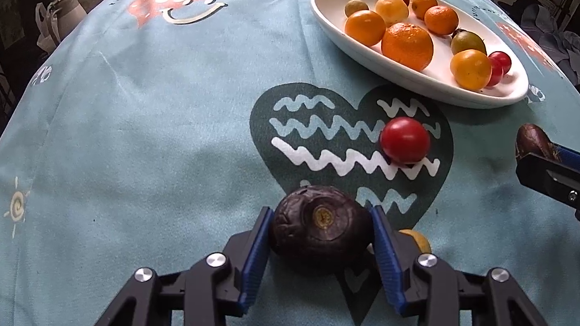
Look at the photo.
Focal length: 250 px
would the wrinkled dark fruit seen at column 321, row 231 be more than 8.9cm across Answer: Nope
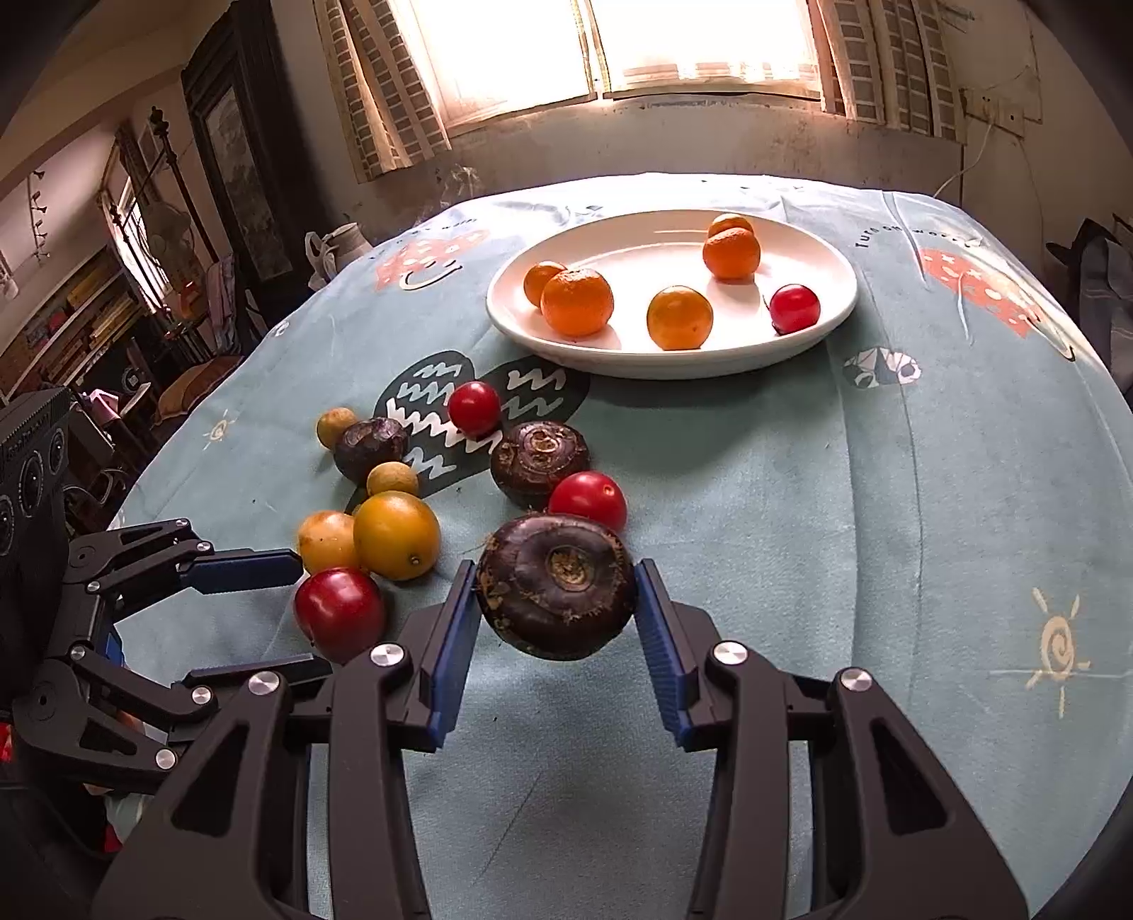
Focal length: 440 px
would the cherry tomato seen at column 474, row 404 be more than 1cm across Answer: Yep
